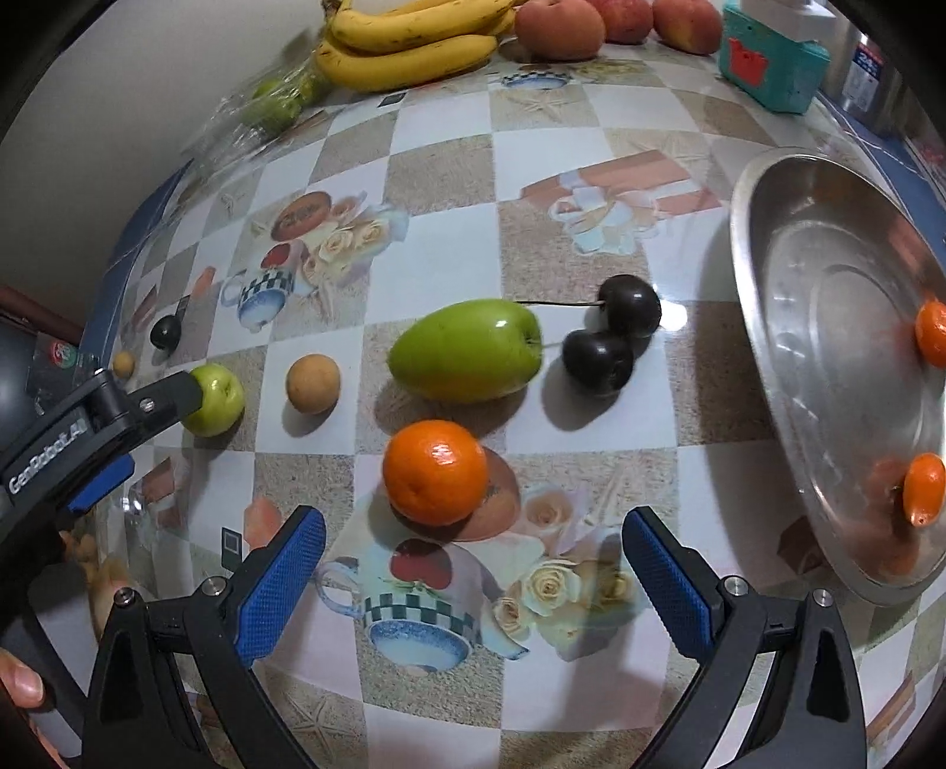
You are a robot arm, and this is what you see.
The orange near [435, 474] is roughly 0.034 meters across.
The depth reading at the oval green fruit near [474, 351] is 0.115 meters.
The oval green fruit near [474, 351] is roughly 0.034 meters across.
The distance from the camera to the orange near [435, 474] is 0.110 meters.
